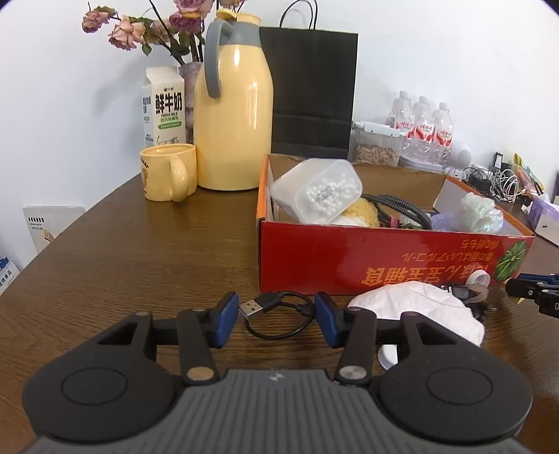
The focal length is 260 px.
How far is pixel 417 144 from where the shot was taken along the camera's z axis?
0.572m

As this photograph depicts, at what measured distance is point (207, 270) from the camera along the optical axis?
24.5 cm

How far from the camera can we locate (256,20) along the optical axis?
1.090ft

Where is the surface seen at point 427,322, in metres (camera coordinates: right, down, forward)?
(0.057, 0.034, 0.083)

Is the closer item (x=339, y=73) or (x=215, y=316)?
(x=215, y=316)

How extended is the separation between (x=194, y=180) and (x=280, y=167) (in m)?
0.144

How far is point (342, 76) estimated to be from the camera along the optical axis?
45.5 cm

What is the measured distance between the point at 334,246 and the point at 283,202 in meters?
0.066

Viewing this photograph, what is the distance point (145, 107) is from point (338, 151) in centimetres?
41.6

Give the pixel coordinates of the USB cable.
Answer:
(276, 314)

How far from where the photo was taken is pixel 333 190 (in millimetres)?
218

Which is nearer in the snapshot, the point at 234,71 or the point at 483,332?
the point at 483,332

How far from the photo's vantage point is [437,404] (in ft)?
0.136

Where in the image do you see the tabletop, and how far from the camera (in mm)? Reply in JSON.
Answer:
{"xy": [140, 262], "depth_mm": 246}

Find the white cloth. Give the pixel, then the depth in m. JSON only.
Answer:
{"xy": [421, 298], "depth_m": 0.188}

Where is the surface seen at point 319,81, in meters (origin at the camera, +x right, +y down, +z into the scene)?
(0.086, -0.311, 0.467)

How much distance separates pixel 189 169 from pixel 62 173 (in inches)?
26.46

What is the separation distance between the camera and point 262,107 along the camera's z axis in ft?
1.291

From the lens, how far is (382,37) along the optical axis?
49.0cm

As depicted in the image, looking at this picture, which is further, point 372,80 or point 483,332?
point 372,80
